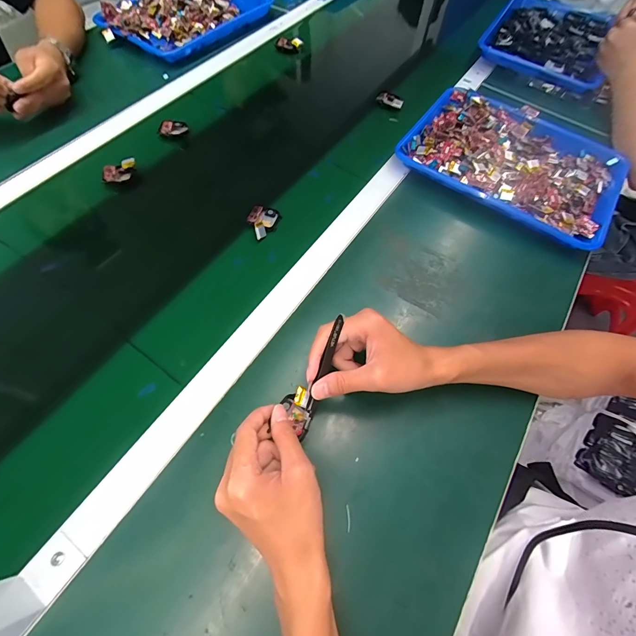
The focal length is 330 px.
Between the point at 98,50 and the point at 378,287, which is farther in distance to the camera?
the point at 98,50

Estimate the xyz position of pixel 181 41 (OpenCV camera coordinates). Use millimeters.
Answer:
(-278, -565, 672)

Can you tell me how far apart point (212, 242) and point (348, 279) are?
30.3 centimetres

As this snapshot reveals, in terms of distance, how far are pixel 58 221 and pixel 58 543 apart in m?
0.42

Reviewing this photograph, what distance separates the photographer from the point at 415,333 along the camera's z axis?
0.42m

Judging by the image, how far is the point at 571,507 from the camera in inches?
16.63

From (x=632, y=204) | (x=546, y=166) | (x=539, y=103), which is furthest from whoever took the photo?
(x=632, y=204)

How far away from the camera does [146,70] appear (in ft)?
2.13

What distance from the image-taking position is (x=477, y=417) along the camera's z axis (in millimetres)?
380

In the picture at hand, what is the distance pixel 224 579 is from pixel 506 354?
343 millimetres

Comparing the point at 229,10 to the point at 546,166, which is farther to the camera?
the point at 229,10

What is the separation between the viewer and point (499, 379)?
0.36 m

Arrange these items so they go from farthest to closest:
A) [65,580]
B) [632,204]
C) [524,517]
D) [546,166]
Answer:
[632,204] → [546,166] → [524,517] → [65,580]

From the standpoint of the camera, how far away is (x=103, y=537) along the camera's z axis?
317 millimetres

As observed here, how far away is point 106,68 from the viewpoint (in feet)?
2.17

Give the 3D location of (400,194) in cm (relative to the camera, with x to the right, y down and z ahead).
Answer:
(13.1, -19.6, 52.5)

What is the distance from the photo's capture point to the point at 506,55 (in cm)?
67.1

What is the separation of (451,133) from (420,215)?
16.2 centimetres

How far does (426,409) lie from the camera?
0.39m

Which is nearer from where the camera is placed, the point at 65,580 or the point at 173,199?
the point at 65,580

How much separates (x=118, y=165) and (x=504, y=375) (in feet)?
1.98

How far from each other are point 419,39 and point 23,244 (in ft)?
6.01

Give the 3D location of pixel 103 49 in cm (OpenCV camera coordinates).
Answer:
(-43.7, -54.9, 67.4)
